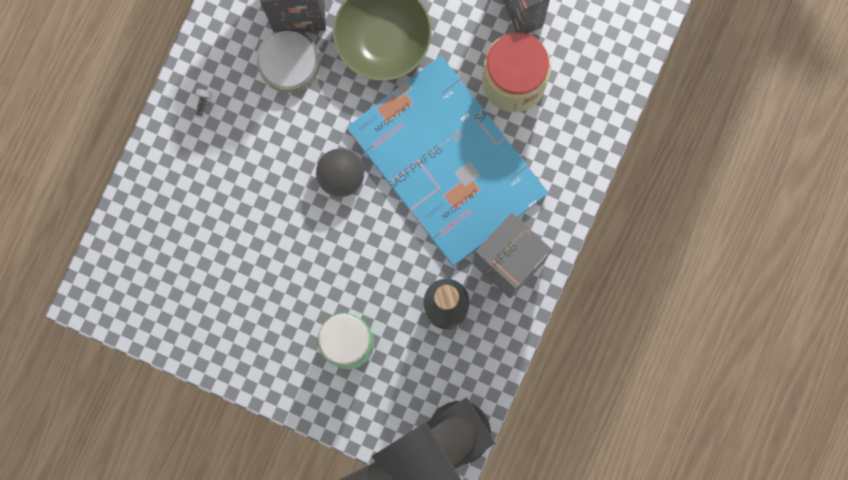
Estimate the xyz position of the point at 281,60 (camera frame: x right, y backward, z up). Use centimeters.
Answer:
(-19.5, -247.9, 24.6)

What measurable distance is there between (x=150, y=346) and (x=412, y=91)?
1.646 ft

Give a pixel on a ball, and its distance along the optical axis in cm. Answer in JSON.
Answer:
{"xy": [340, 172], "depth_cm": 243.2}

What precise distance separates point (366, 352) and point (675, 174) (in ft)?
3.419

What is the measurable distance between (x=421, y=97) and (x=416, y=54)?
0.197 feet

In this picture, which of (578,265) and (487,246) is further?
(578,265)

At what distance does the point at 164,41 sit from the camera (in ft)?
10.683

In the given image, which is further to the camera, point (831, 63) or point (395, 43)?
point (831, 63)

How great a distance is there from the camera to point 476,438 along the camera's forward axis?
232.0 centimetres

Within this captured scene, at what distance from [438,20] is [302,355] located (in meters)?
0.501

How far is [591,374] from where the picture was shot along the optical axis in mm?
3191

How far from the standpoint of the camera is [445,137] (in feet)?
8.146

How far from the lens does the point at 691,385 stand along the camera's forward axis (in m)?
3.188

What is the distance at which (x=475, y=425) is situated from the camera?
7.661ft

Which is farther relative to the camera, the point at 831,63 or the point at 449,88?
the point at 831,63

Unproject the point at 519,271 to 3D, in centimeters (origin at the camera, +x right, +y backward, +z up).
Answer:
(12.1, -228.7, -4.0)

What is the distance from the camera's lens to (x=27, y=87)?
10.665ft

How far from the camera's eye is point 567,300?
320.4 centimetres

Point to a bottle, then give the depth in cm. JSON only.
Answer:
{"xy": [446, 303], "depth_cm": 224.9}
